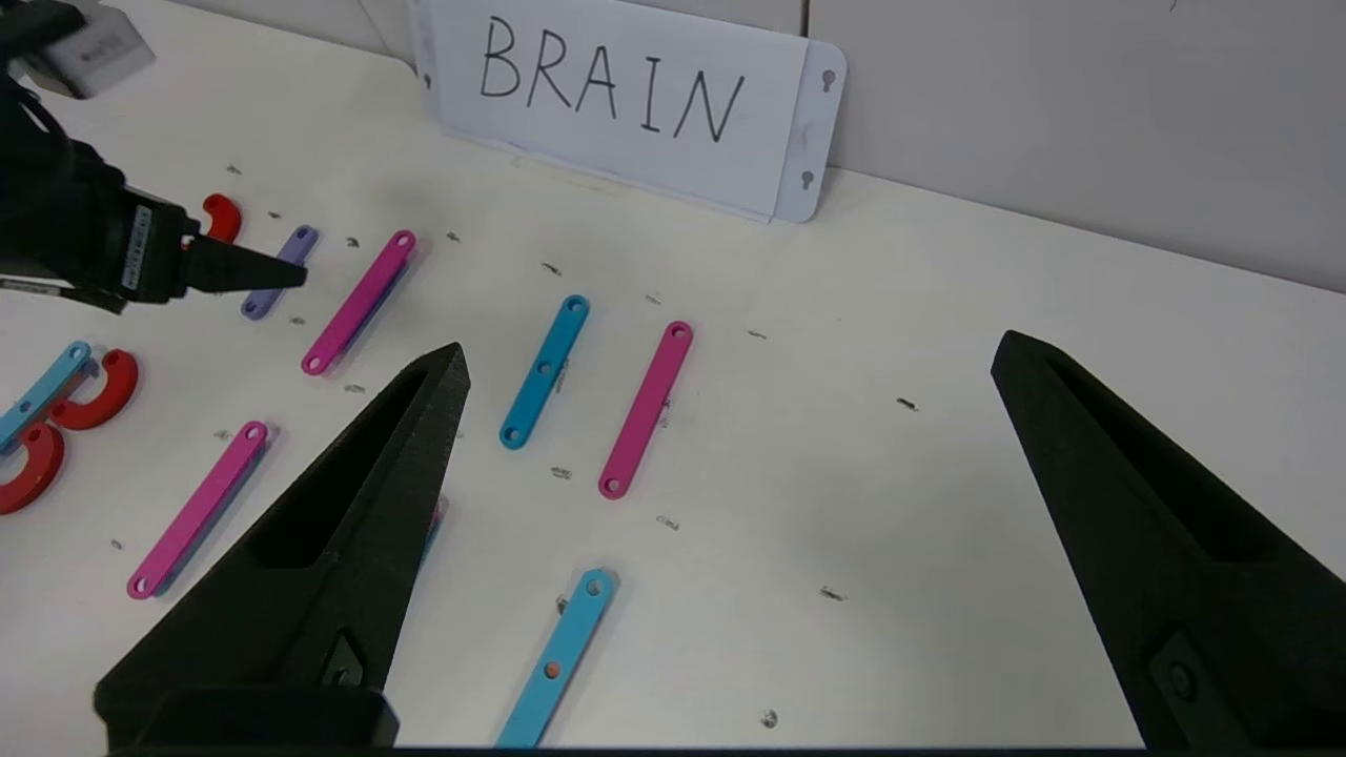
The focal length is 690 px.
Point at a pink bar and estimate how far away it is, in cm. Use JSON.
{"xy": [637, 429], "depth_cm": 43.9}
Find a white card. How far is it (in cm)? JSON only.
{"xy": [530, 98], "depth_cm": 52.7}
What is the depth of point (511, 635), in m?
0.402
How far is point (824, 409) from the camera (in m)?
0.435
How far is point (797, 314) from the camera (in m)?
0.466
